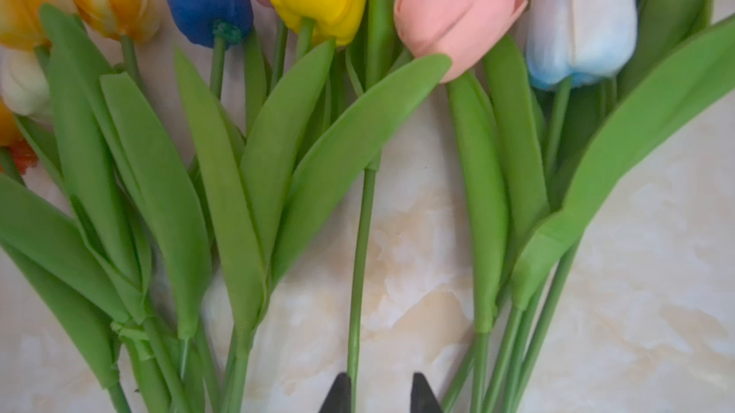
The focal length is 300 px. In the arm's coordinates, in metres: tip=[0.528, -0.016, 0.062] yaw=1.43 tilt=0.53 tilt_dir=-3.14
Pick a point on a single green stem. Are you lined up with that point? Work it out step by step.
Single green stem: at (359, 278)
Going straight down, the gripper lands at: (383, 340)
Offset right in the picture ≈ -0.011 m
Offset up in the picture ≈ 0.029 m
Picture right, in the arm's axes = (cos(yaw), sin(yaw)) = (cos(1.43), sin(1.43)) = (0.140, 0.990)
Picture up, in the arm's axes = (-sin(yaw), cos(yaw)) = (-0.990, 0.140)
Move = offset right × picture right + offset up × picture up = -0.011 × (0.140, 0.990) + 0.029 × (-0.990, 0.140) = (-0.030, -0.007) m
New position = tip + move = (0.528, -0.016) + (-0.030, -0.007) = (0.498, -0.023) m
Length of the move = √((-0.030)² + (-0.007)²) = 0.031 m
Lined up (within 0.02 m)? 0.031 ≥ 0.02, so no
